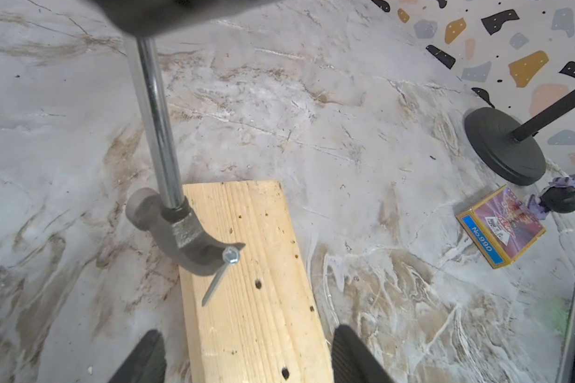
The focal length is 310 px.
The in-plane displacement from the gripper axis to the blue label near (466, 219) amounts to 23.6 cm to the right and 11.3 cm down.
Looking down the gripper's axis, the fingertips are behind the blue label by 21.4 cm.
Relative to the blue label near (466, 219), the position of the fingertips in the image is lower.
